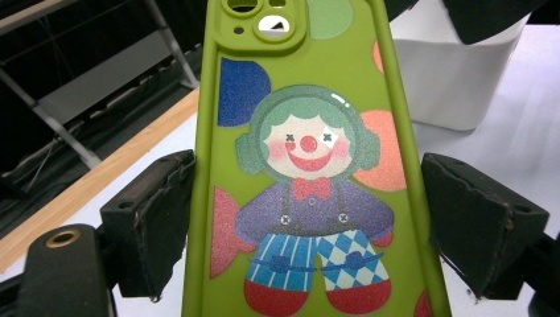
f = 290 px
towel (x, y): Towel not found.
green phone case in view: Yep.
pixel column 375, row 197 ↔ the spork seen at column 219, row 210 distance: Not found.
